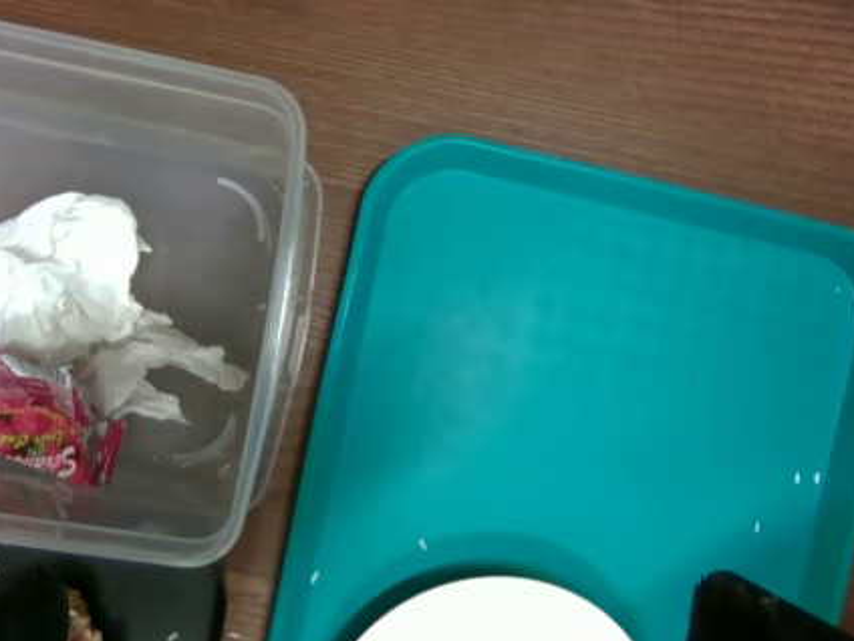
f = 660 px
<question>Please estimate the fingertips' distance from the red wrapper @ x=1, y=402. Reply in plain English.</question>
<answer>Looks like 0.253 meters.</answer>
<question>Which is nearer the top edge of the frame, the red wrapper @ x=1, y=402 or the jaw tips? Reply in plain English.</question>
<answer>The red wrapper @ x=1, y=402 is closer to the top edge than the jaw tips.</answer>
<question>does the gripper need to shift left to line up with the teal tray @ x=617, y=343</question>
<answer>no</answer>
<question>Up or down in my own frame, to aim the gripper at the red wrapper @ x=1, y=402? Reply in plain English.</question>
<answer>Move the gripper down.</answer>
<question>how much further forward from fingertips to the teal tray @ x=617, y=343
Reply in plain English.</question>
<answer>That'd be 0.256 meters.</answer>
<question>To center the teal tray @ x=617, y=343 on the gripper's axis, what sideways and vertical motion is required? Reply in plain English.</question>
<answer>It's 0.130 meters right and 0.075 meters down.</answer>
